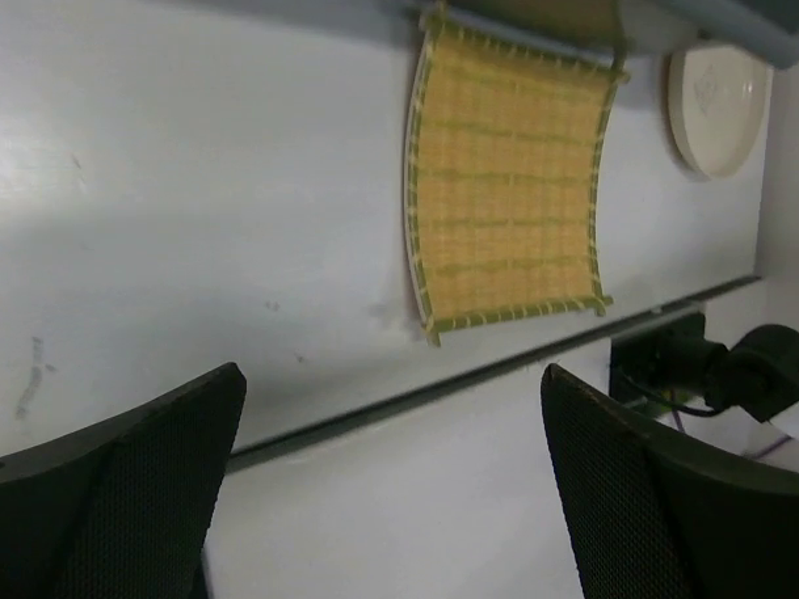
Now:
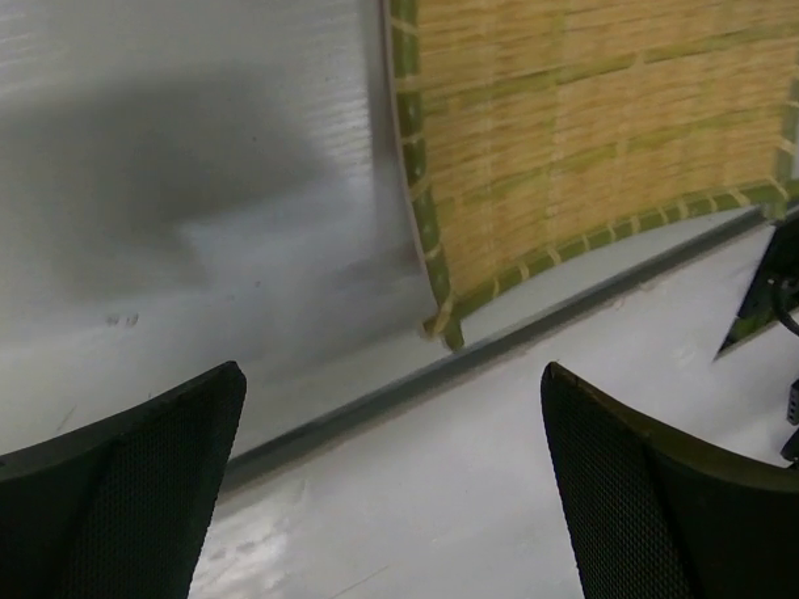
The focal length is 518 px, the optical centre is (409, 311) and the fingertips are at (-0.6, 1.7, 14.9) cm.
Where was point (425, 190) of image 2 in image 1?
[418, 260]
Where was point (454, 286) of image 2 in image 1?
[434, 312]
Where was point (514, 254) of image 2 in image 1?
[461, 310]
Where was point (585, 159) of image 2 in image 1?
[492, 266]
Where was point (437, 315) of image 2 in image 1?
[427, 323]
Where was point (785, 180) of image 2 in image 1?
[600, 296]
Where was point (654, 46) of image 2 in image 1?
[516, 218]
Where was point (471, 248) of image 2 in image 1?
[440, 297]
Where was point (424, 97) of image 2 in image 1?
[418, 219]
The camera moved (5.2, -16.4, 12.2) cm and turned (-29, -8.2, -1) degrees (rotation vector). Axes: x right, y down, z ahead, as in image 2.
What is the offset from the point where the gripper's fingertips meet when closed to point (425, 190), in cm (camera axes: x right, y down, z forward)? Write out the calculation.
In image 1: (418, 260)
Lens distortion: small
With the camera's turn undone = (418, 260) rotated by (29, 8.2, 1) degrees = (508, -50)
Disparity in y = -50 − 190 = -240 px
Pixels from centre = -50 − 311 = -361 px
Depth = (focal length × move down − pixels from centre × move ahead) / disparity = (518 × (-16.4) − (-361) × 12.2) / (-240) = (-8495.2 − (-4404.2)) / (-240) = -4091 / (-240) = 17.0 cm
Right of the camera = (x − centre x) × depth / focal length = (425 − 409) × 17.0 / 518 = 0.5 cm
Down from the camera = (y − centre y) × depth / focal length = (190 − 311) × 17.0 / 518 = -4.0 cm
From the fingertips = (right, down, depth) − fingertips = (0.5, -4.0, 17.0) − (-0.6, 1.7, 14.9) = (1.1, -5.7, 2.1) cm
Would the fingertips close on that exact spot? no
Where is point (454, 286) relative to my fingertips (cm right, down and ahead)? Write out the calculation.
In image 1: (434, 312)
Lens distortion: small
With the camera's turn undone = (434, 312) rotated by (29, 8.2, 1) degrees = (523, 23)
Disparity in y = 23 − 286 = -263 px
Pixels from centre = 23 − 311 = -288 px
Depth = (focal length × move down − pixels from centre × move ahead) / disparity = (518 × (-16.4) − (-288) × 12.2) / (-263) = (-8495.2 − (-3513.6)) / (-263) = -4981.6 / (-263) = 18.9 cm
Right of the camera = (x − centre x) × depth / focal length = (454 − 409) × 18.9 / 518 = 1.6 cm
Down from the camera = (y − centre y) × depth / focal length = (286 − 311) × 18.9 / 518 = -0.9 cm
From the fingertips = (right, down, depth) − fingertips = (1.6, -0.9, 18.9) − (-0.6, 1.7, 14.9) = (2.2, -2.6, 4.0) cm
Would the fingertips close on that exact spot? no
